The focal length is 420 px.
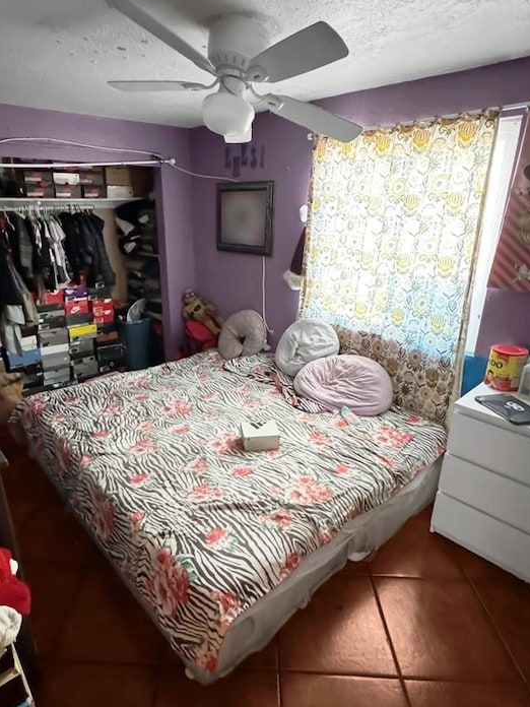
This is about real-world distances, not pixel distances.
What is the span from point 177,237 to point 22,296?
1364 mm

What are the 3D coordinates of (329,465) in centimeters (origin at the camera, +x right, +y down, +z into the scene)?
(31, 54, 204)

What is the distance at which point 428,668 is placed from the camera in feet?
5.23

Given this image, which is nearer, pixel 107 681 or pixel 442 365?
pixel 107 681

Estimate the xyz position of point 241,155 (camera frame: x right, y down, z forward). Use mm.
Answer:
(-190, -1510, 3309)

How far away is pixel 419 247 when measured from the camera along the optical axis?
2.45m

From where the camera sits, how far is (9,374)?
3.26 m

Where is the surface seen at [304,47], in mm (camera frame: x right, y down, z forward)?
(110, -883, 1269)

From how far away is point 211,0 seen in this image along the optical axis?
135 cm

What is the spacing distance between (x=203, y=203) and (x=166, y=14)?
227cm

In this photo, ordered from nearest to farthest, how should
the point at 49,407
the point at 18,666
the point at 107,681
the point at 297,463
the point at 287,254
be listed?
the point at 18,666, the point at 107,681, the point at 297,463, the point at 49,407, the point at 287,254

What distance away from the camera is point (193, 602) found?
1.38m

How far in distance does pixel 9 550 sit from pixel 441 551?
76.1 inches

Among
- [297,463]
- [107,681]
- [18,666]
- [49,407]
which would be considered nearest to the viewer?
[18,666]

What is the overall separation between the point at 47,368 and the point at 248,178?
2.30 meters

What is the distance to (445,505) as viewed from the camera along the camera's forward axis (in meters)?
2.18

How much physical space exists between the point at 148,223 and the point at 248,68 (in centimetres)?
258

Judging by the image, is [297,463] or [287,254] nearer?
[297,463]

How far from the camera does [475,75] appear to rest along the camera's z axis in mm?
2172

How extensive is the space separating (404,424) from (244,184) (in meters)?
2.14

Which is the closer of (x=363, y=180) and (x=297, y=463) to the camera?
(x=297, y=463)

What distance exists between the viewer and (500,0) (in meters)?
1.44

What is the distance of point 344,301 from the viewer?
9.38 ft
